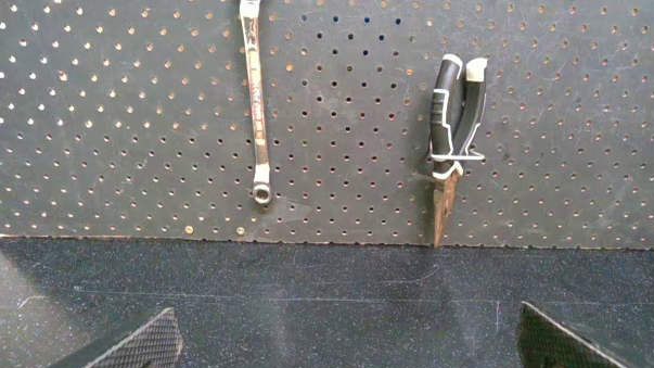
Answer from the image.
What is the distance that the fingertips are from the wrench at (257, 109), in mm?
That's about 242 millimetres.
